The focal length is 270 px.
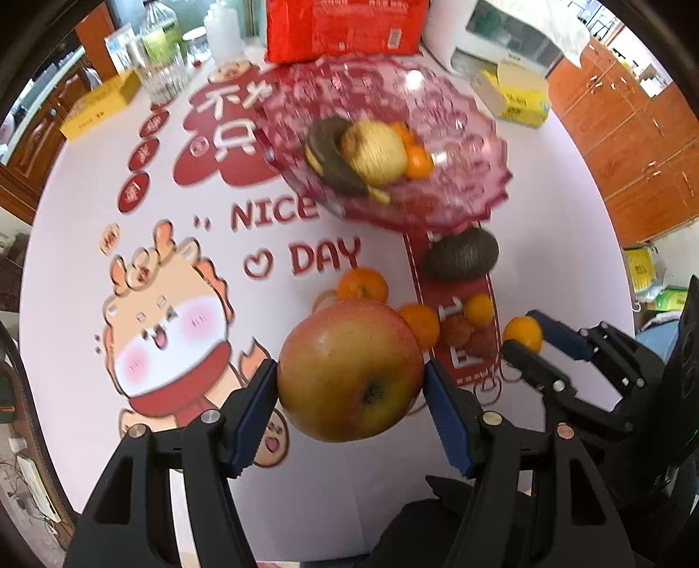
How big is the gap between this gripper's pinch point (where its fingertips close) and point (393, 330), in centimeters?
4.1

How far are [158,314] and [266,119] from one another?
0.730ft

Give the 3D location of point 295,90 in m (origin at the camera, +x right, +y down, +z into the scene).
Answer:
(-0.059, -0.235, 0.236)

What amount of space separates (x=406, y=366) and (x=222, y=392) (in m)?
0.196

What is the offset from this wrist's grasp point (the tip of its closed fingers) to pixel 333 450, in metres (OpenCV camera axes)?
(-0.013, 0.110, 0.093)

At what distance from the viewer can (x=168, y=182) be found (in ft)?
0.829

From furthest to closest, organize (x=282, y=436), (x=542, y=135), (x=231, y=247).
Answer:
(x=542, y=135), (x=231, y=247), (x=282, y=436)

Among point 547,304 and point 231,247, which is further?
point 547,304

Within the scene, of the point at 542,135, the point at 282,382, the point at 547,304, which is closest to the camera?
the point at 282,382

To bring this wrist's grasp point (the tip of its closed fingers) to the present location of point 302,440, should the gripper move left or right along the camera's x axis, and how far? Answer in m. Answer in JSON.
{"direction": "left", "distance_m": 0.041}

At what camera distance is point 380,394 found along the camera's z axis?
98 mm

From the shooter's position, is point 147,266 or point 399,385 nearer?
point 399,385

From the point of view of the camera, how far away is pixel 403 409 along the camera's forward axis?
105mm

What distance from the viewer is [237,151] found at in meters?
0.270

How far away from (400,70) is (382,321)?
1.153 ft

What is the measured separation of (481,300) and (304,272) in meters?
0.175

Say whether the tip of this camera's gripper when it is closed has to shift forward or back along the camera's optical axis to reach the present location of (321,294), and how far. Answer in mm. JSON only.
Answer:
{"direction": "forward", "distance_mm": 120}

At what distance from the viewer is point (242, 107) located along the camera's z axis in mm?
286

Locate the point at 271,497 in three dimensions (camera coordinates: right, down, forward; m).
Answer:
(-0.077, 0.201, 0.205)

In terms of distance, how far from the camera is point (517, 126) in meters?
0.351

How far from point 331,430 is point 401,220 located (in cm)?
16.2

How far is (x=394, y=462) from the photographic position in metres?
0.227

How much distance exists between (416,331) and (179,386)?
0.230m

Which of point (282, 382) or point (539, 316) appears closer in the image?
point (282, 382)

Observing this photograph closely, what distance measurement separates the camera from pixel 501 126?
0.341 m

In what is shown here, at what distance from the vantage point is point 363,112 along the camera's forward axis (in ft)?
0.968

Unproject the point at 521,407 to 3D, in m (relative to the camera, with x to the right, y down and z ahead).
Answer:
(0.208, 0.133, 0.253)
